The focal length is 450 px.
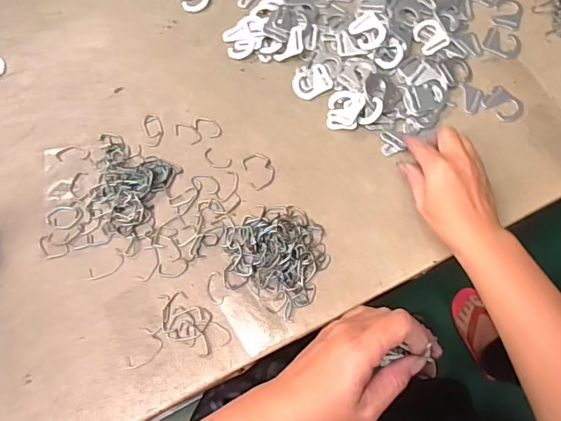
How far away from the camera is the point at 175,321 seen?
1.534 ft

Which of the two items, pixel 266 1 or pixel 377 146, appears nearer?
pixel 377 146

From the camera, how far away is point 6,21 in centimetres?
60.1

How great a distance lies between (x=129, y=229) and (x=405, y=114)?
13.07 inches

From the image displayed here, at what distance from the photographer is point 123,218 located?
502 millimetres

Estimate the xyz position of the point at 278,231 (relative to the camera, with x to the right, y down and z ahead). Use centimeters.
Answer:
(0.0, 2.2, 47.7)

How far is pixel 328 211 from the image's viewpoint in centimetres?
48.5

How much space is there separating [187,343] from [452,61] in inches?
17.13

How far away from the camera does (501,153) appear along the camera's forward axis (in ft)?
1.614

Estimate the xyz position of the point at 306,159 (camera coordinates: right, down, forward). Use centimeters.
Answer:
(3.1, -5.7, 50.7)

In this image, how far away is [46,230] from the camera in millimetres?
511

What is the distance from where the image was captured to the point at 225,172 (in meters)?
0.512

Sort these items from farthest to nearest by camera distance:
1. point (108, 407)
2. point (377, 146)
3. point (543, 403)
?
1. point (377, 146)
2. point (108, 407)
3. point (543, 403)

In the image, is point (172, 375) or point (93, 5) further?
point (93, 5)

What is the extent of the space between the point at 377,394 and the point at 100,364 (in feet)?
0.947

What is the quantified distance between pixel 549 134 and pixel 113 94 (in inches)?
20.17

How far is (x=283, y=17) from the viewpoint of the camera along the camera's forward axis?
0.543 meters

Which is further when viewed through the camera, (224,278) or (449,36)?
(449,36)

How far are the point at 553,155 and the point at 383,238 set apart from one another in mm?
217

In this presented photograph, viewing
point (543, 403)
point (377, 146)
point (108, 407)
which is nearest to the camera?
point (543, 403)

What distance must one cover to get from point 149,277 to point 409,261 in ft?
0.892

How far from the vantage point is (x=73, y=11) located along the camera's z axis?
0.599 metres

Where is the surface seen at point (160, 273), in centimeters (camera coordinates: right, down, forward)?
(-12.4, 6.6, 48.4)
